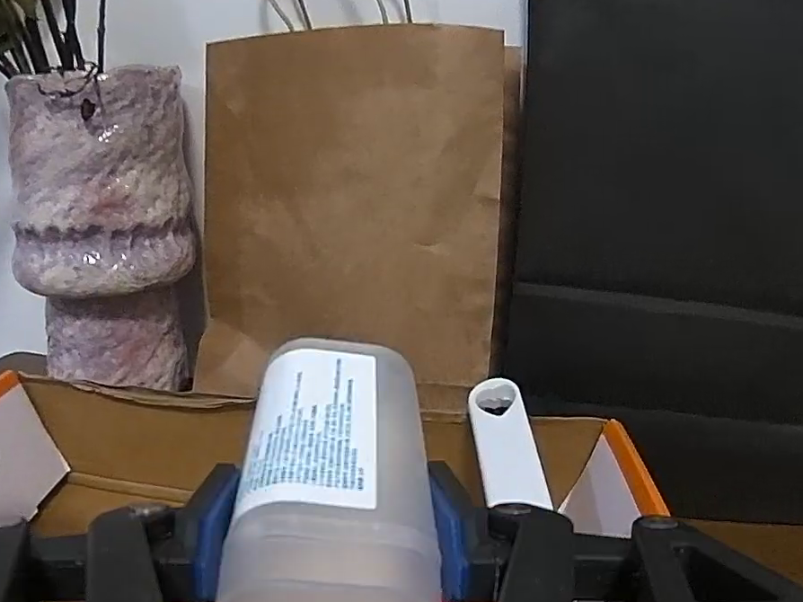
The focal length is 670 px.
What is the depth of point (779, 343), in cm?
30.3
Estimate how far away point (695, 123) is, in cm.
29.3
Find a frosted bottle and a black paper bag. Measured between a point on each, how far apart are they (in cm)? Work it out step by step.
Frosted bottle: at (331, 550), depth ≈ 10.4 cm
Black paper bag: at (731, 176), depth ≈ 29.3 cm
Difference across the image ≈ 23.3 cm
Depth difference = 29.3 - 10.4 = 18.9 cm
Distance = √(difference across the image² + depth difference²) = √(23.3² + 18.9²) = 30.0 cm
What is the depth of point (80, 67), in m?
0.372
